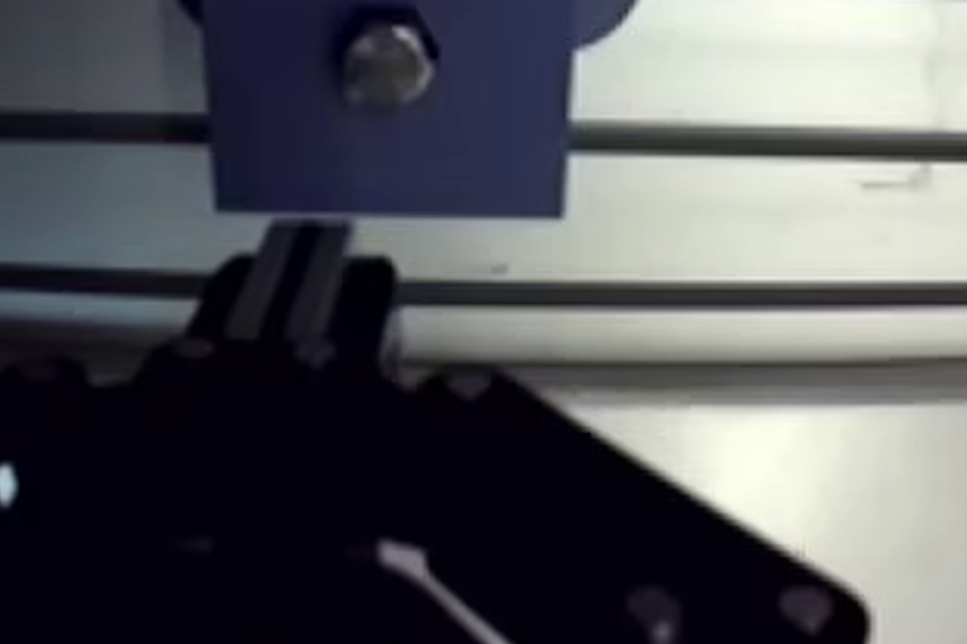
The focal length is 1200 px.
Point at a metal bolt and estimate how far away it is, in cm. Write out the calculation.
Position in the image: (384, 66)
Opposite edges: (343, 63), (433, 63)
Size in pixels = 433 - 343 = 90 px
Physical size ≈ 1.7 cm
Depth = focal length · physical size / size in pixels = 1200 · 1.7 / 90 = 22.7 cm
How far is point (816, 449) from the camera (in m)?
0.36
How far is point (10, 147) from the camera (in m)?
0.32
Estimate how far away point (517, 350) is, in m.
0.35
